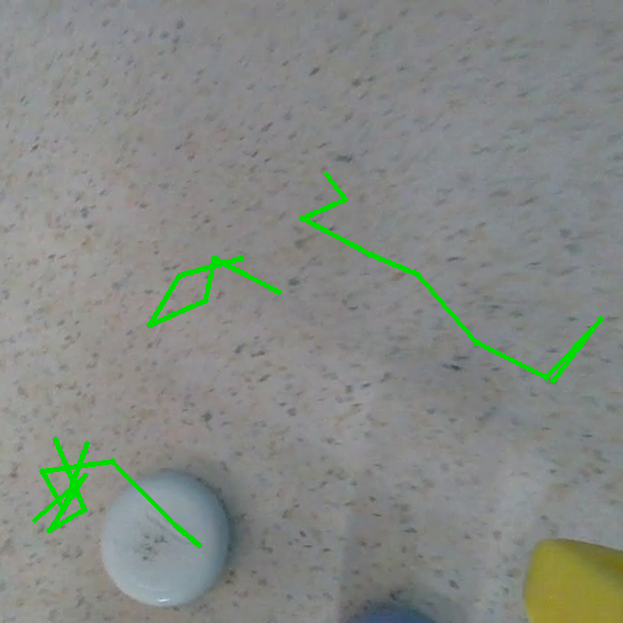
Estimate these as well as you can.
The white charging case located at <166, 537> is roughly 4.9 cm across.
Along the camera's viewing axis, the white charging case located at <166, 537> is 21.1 cm out.
